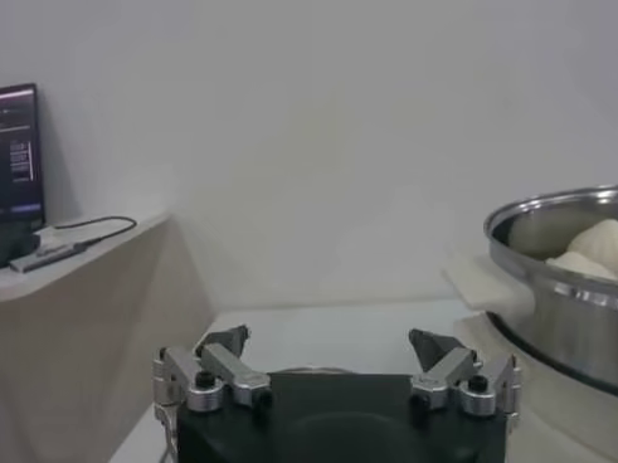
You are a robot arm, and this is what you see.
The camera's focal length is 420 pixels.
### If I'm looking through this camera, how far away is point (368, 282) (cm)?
73.5 cm.

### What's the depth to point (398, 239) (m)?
0.709 m.

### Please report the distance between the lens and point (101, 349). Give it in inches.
34.2 in.

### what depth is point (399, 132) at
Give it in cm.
67.1 cm.

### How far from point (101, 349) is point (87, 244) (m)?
0.420 m.

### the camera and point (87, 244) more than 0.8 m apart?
No.

